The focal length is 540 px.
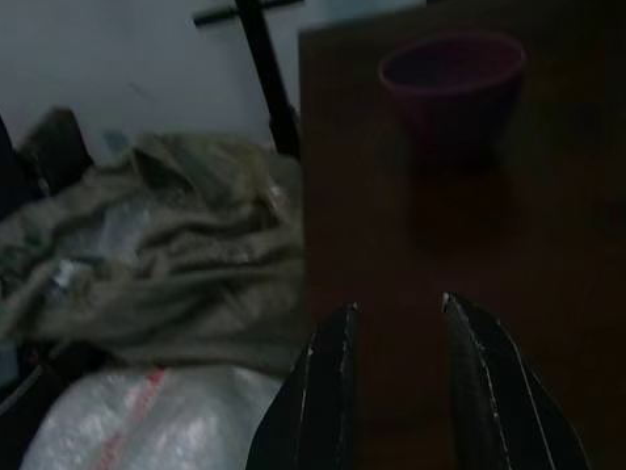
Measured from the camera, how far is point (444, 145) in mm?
338

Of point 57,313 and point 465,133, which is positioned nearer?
point 465,133

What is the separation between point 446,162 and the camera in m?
0.350

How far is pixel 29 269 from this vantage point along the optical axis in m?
0.917

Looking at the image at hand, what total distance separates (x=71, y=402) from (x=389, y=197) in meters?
0.702

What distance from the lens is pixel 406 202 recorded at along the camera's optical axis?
330 millimetres

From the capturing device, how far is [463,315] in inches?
3.72

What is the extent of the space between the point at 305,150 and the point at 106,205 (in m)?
0.640

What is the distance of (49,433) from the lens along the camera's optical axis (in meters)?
0.807

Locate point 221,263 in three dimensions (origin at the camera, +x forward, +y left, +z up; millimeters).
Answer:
(778, 129, -41)

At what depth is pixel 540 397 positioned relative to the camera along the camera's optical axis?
0.244 feet

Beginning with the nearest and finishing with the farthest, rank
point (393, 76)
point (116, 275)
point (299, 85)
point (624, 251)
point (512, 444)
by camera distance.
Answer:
point (512, 444) < point (624, 251) < point (393, 76) < point (299, 85) < point (116, 275)

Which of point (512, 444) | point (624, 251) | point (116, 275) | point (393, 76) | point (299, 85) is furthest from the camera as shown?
point (116, 275)

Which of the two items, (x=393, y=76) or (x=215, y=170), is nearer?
(x=393, y=76)

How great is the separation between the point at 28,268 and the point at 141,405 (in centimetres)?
32.5

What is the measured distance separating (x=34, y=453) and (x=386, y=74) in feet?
2.497

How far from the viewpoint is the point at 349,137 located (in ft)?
1.359

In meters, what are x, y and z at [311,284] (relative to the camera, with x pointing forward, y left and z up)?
(0.297, 0.000, -0.027)

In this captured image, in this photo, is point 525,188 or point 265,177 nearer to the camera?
point 525,188

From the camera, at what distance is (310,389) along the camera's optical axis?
0.079 meters

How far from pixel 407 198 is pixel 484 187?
1.89 inches

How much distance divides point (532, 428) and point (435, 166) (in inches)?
11.73

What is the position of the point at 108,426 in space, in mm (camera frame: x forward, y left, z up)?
(780, 289, -272)
